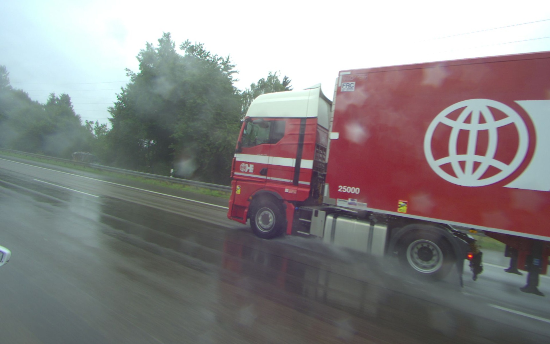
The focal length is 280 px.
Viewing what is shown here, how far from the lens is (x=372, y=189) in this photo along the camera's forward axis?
5.78 m

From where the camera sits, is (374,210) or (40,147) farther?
(40,147)

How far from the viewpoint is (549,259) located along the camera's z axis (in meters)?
5.83

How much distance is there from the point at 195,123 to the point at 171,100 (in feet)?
20.5

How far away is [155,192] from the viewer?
50.6 ft

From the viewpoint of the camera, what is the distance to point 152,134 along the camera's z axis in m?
31.6

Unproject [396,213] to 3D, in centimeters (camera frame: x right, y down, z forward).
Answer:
(232, 63, 548)

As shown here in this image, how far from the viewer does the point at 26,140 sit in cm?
4653

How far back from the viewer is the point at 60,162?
99.5 feet

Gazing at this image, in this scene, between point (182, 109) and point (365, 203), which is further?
point (182, 109)

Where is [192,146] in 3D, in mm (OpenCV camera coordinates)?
(-8127, -3143, 27394)

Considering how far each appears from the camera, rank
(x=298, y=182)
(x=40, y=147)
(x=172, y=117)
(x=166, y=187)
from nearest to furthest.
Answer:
(x=298, y=182)
(x=166, y=187)
(x=172, y=117)
(x=40, y=147)

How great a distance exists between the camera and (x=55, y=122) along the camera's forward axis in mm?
48290

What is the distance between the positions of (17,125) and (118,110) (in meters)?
30.0

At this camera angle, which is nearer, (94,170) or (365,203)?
(365,203)

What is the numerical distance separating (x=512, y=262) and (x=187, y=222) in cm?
708

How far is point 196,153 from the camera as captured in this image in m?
29.7

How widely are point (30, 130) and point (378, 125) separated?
58574 mm

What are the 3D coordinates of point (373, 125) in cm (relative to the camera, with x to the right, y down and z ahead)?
(200, -107, 584)

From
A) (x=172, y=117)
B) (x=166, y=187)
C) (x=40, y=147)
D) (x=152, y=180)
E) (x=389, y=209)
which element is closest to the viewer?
(x=389, y=209)

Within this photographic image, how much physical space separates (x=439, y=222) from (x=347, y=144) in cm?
277

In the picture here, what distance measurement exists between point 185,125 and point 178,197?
47.6ft

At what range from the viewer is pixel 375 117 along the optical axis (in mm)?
5849
